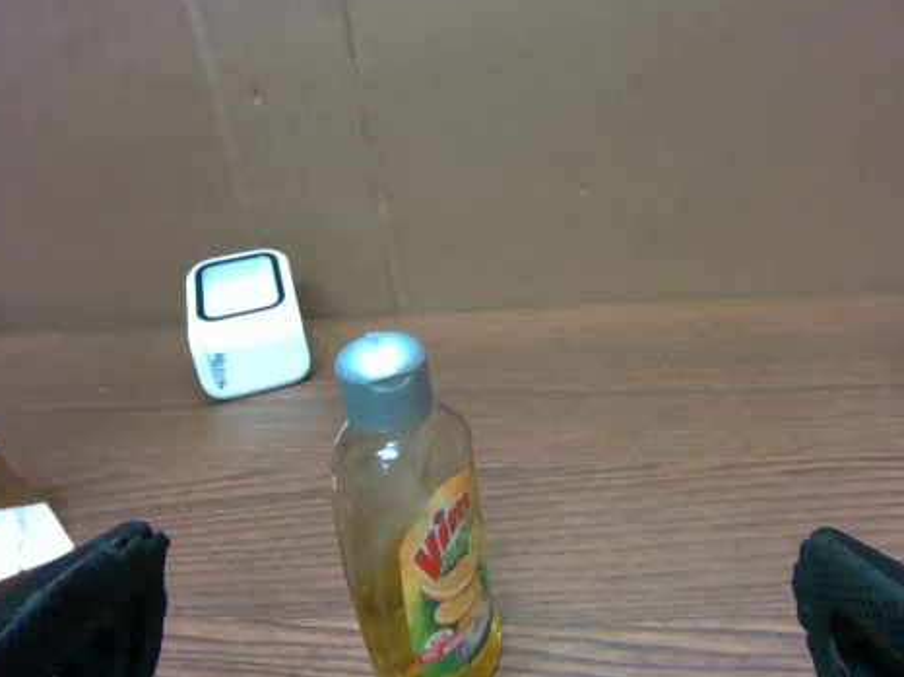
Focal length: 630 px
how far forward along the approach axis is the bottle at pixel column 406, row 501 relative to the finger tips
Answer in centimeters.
11 centimeters
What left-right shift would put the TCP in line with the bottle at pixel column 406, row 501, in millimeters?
left 33 millimeters
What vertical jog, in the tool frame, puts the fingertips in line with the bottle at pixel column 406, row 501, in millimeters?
down 78 millimeters
